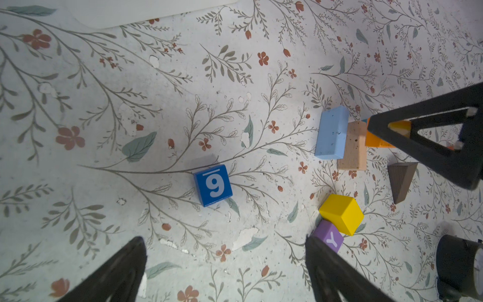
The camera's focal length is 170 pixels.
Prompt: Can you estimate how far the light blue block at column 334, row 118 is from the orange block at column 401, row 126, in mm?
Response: approximately 62 mm

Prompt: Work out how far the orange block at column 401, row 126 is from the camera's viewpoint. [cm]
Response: approximately 18.0 cm

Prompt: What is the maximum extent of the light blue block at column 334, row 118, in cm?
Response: approximately 6.3 cm

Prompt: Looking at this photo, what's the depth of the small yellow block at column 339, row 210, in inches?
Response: approximately 7.8 in

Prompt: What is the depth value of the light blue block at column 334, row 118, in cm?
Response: approximately 21.3 cm

